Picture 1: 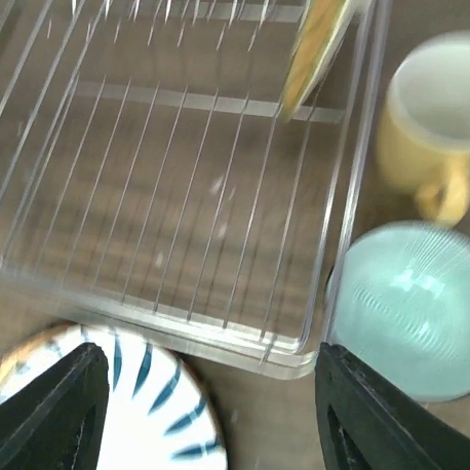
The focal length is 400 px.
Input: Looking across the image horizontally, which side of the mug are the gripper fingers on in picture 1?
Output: left
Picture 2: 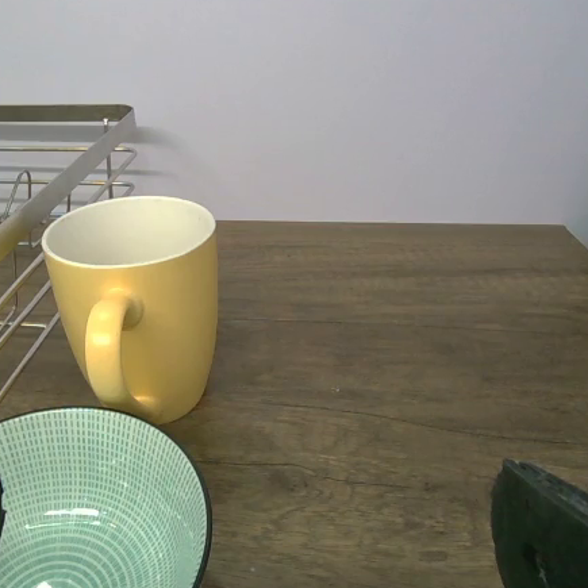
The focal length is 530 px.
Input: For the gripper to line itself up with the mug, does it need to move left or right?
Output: left
